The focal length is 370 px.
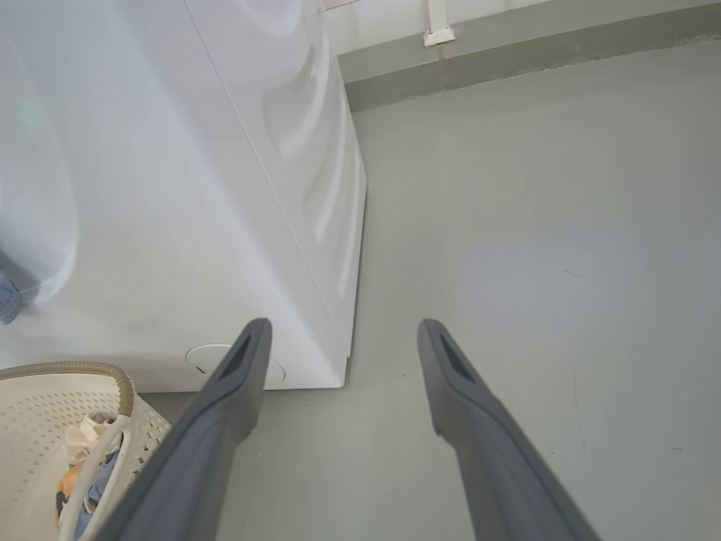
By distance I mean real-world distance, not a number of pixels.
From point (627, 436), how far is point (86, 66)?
45.8 centimetres

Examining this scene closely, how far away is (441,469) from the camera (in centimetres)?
34.2

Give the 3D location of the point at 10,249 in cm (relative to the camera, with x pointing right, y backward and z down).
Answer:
(-29.5, -28.1, -1.7)

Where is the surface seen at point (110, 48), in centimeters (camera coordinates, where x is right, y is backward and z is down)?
(-11.0, -14.9, -9.8)

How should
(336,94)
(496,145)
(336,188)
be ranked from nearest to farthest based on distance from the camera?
(336,188) < (336,94) < (496,145)

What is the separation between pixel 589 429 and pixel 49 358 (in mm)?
569

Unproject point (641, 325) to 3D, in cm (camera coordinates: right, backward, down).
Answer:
(28.3, -38.5, 5.6)

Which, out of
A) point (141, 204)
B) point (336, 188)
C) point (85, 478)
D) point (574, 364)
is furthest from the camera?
point (336, 188)

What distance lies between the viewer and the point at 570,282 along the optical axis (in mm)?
438

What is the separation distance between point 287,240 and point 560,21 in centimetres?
83.1

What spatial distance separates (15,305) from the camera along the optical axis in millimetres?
296

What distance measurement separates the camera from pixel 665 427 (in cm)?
32.1

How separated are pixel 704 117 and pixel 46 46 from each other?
0.789 m

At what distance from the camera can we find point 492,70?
78.4 cm

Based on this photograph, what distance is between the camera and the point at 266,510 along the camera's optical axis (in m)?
0.354

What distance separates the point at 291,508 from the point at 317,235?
0.872ft

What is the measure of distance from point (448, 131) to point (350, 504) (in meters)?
0.635

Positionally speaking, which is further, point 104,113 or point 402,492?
point 402,492

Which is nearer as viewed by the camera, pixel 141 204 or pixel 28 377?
pixel 141 204

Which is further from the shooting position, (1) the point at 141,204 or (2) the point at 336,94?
(2) the point at 336,94

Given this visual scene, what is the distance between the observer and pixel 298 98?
0.333 metres

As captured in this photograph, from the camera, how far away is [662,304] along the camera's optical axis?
393mm

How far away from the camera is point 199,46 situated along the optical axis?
0.627 feet
